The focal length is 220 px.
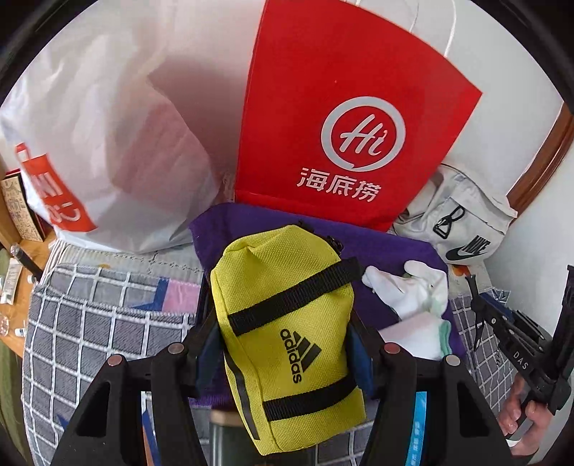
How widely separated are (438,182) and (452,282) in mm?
207

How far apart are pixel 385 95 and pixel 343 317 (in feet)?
0.592

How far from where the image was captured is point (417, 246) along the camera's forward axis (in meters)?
0.301

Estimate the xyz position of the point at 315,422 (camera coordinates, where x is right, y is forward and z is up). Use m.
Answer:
(0.014, 0.075, -0.077)

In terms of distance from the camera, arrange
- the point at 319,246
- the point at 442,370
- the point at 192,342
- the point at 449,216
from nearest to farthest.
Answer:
the point at 442,370 < the point at 192,342 < the point at 319,246 < the point at 449,216

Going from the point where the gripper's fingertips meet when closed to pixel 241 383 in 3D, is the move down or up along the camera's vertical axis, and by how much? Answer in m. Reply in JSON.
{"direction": "down", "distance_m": 0.026}

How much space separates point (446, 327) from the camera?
17.1cm

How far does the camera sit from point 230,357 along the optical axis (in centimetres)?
9.1

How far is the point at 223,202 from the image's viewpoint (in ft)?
0.806

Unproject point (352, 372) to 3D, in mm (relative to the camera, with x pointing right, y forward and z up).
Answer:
(31, 86, -57)

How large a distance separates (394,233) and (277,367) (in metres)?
0.343

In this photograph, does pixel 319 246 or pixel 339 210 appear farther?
pixel 339 210

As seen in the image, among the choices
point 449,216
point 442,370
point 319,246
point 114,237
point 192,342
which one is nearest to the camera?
point 442,370

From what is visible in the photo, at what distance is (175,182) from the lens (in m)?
0.174

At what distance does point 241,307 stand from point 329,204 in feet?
0.646

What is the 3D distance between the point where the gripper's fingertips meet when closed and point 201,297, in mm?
93

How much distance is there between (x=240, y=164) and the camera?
0.704ft

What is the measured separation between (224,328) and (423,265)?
24.9cm

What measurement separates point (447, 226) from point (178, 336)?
1.314 feet

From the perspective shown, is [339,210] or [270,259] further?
[339,210]

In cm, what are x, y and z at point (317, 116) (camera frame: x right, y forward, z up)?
(2.9, 16.6, 11.5)

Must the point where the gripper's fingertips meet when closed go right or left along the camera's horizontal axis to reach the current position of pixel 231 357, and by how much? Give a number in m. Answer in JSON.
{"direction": "left", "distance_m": 0.024}

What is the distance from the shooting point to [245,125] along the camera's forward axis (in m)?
0.176

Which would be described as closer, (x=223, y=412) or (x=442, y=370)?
(x=442, y=370)

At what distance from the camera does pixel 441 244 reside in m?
0.304

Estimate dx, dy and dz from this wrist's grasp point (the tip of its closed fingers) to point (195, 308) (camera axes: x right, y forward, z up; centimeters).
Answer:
(-9.1, 8.0, -2.6)

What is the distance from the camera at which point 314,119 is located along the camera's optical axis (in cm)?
16.8
